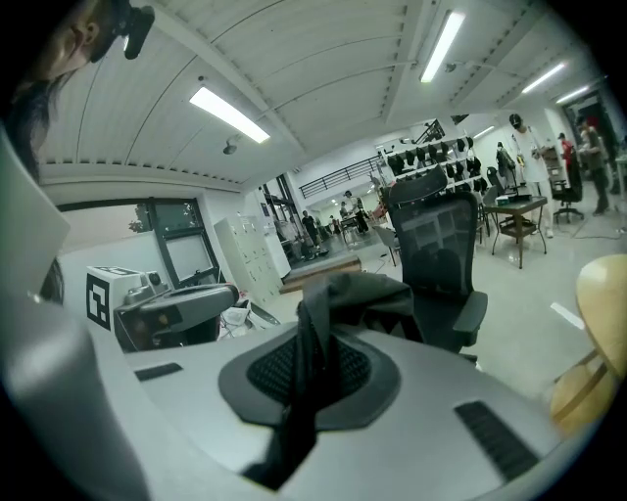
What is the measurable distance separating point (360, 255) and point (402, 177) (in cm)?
181.8

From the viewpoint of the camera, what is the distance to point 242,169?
2.833 m

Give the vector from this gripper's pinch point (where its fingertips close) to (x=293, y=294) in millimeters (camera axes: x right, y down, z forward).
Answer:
(-397, 903, 2787)

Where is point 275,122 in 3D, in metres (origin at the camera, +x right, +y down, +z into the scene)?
(-0.526, -1.744, 1.675)

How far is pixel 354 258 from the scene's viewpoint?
120.89 inches

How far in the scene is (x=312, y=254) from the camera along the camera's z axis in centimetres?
440.9

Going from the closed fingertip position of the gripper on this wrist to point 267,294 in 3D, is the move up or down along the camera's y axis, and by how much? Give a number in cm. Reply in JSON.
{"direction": "down", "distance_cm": 87.4}

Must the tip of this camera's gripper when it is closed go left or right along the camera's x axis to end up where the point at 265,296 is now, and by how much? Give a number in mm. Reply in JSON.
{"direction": "left", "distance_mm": 918}

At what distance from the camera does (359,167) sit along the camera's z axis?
5326mm

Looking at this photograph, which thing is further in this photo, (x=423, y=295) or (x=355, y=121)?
(x=355, y=121)

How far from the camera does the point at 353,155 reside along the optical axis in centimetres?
522.9

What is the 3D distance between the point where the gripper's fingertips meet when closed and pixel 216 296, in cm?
9.4

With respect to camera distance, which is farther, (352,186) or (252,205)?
(352,186)

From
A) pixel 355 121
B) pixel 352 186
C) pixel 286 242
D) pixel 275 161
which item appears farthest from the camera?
pixel 352 186

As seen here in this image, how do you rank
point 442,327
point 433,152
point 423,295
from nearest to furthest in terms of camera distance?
point 442,327 → point 423,295 → point 433,152

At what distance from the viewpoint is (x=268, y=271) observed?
300.7 centimetres

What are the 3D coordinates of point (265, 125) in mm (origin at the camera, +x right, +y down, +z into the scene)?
(-733, -1881, 1848)

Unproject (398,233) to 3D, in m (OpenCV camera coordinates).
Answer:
(0.564, -0.091, 0.901)

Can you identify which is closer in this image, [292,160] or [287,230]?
[292,160]

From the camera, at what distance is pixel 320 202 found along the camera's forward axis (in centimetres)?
563.8

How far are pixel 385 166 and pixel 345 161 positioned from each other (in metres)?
3.225

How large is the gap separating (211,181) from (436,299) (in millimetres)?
3730

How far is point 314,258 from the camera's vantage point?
4.117 m

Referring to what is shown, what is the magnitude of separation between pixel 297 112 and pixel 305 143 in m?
1.031

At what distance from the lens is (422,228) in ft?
2.471

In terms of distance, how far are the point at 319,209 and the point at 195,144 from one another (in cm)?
460.1

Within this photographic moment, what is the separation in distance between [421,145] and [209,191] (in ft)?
13.468
